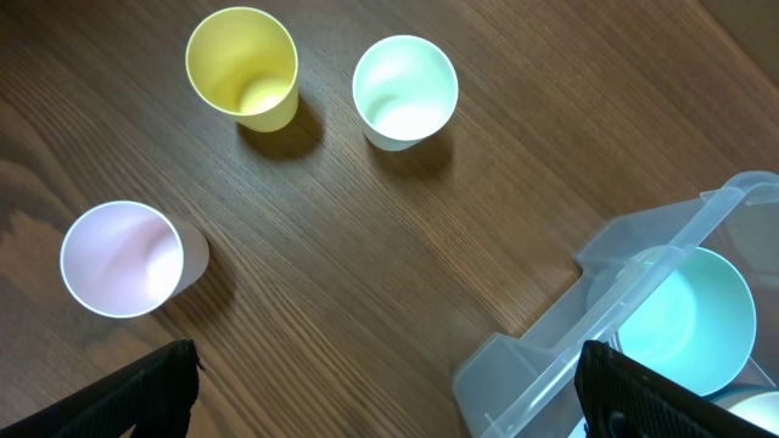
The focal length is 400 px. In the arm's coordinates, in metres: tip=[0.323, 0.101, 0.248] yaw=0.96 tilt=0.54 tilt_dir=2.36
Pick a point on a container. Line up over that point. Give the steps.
Container: pixel (515, 393)
Going straight down, the gripper lands at: (358, 278)
Error right in the picture ≈ 0.096 m
Error up in the picture ≈ -0.062 m
Picture right, in the arm's axes = (cos(yaw), sin(yaw)) = (cos(0.96), sin(0.96)) = (0.574, 0.819)
Picture up, in the arm's axes = (-sin(yaw), cos(yaw)) = (-0.819, 0.574)
Move = error right × picture right + error up × picture up = 0.096 × (0.574, 0.819) + (-0.062) × (-0.819, 0.574) = (0.106, 0.043) m
Target = tip + move = (0.323, 0.101) + (0.106, 0.043) = (0.429, 0.144) m
Length of the move = √(0.106² + 0.043²) = 0.114 m
Already lined up (within 0.02 m)? 0.114 ≥ 0.02, so no
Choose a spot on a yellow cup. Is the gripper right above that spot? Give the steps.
Yellow cup: pixel (241, 52)
Going straight down, the gripper lands at: (358, 278)
Error right in the picture ≈ -0.101 m
Error up in the picture ≈ 0.184 m
Picture right, in the arm's axes = (cos(yaw), sin(yaw)) = (cos(0.96), sin(0.96)) = (0.574, 0.819)
Picture up, in the arm's axes = (-sin(yaw), cos(yaw)) = (-0.819, 0.574)
Move = error right × picture right + error up × picture up = -0.101 × (0.574, 0.819) + 0.184 × (-0.819, 0.574) = (-0.209, 0.023) m
Target = tip + move = (0.323, 0.101) + (-0.209, 0.023) = (0.114, 0.124) m
Length of the move = √((-0.209)² + 0.023²) = 0.210 m
Lined up (within 0.02 m)? 0.210 ≥ 0.02, so no
